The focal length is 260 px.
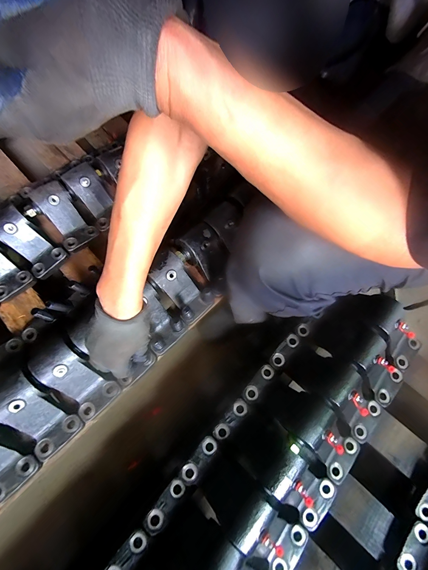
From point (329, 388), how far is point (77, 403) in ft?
1.488

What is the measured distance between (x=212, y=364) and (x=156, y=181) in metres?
0.451

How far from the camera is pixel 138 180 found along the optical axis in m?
0.303

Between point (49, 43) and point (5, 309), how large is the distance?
57.8cm

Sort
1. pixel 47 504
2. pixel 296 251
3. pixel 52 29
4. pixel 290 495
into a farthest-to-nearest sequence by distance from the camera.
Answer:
pixel 47 504
pixel 290 495
pixel 296 251
pixel 52 29

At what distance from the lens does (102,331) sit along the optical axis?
362 mm

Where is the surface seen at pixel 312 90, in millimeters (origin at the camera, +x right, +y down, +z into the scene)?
(102, -203, 268)

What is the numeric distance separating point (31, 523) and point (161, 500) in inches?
12.34

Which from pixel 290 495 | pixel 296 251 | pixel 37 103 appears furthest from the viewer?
pixel 290 495

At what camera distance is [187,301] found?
0.543 meters

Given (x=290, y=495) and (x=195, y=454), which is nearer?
(x=290, y=495)

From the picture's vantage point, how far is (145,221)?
0.331 metres

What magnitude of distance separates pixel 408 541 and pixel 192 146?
698mm

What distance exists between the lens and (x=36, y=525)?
51.3cm

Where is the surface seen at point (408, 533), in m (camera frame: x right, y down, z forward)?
(0.327, 0.418, 0.433)

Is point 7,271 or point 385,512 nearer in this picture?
point 385,512

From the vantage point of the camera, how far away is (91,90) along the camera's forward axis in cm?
13.7

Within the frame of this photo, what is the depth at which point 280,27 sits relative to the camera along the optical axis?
24.1 cm

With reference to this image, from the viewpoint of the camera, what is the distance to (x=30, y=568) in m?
0.485

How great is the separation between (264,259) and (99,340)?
0.857ft

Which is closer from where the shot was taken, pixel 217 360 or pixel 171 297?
pixel 171 297

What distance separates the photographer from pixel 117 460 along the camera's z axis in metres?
0.553

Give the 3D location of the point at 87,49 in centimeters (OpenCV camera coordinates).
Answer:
(-6.1, -11.3, 12.4)
